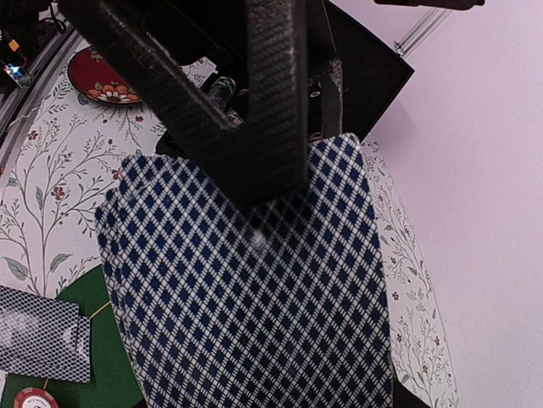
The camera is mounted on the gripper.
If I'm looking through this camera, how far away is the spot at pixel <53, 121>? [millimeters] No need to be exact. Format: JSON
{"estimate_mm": 281}
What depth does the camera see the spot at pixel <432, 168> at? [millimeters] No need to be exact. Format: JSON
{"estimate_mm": 561}
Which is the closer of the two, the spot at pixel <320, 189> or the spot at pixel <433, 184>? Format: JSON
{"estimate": "spot at pixel <320, 189>"}
